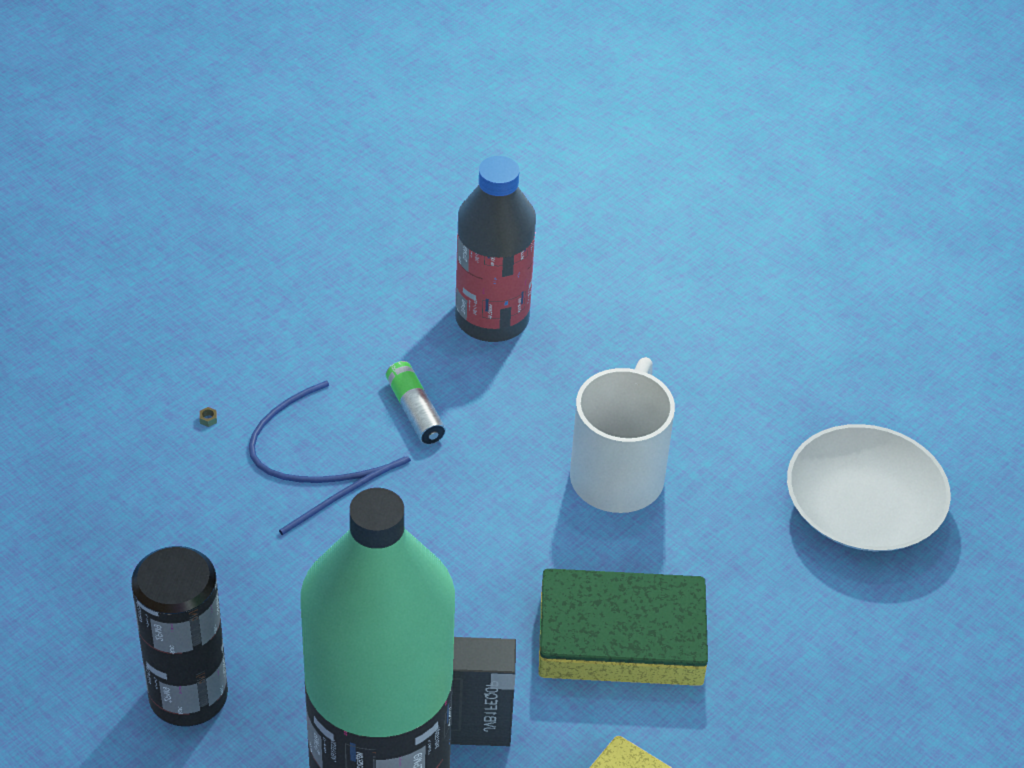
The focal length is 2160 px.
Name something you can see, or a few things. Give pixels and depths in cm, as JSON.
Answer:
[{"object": "bowl", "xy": [868, 487], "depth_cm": 159.5}, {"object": "bottle", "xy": [378, 645], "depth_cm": 119.4}]

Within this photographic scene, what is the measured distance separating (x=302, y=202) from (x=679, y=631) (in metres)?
0.533

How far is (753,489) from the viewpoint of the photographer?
159.5cm

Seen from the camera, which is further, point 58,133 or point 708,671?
point 58,133

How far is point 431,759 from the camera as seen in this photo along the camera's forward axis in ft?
4.258

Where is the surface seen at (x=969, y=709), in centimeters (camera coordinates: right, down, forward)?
(31.2, 22.2, 147.0)

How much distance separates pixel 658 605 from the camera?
1.483 metres

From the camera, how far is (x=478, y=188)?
5.270 ft

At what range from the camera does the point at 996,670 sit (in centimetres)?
149.3

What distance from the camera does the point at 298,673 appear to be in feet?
4.818

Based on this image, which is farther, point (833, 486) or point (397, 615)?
point (833, 486)

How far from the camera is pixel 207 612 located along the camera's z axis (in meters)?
1.357

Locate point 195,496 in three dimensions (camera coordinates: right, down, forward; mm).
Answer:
(-230, 82, 1570)

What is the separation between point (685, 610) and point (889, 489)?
21.1 centimetres

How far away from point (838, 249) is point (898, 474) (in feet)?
0.814

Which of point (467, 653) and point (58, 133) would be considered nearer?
point (467, 653)

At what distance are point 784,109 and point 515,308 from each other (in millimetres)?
373

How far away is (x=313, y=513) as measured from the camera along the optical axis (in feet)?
5.114
